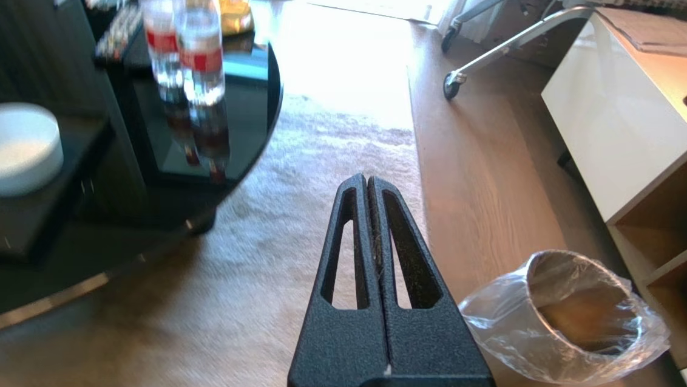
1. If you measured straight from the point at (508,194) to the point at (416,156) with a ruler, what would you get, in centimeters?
~31.7 cm
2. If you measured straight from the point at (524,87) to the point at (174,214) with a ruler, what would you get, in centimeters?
~165.4 cm
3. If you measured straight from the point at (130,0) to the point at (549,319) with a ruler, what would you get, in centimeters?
~105.2 cm
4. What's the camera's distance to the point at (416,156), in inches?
~50.8 in
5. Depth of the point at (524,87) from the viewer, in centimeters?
~170.7 cm
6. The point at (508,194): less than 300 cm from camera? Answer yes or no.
yes
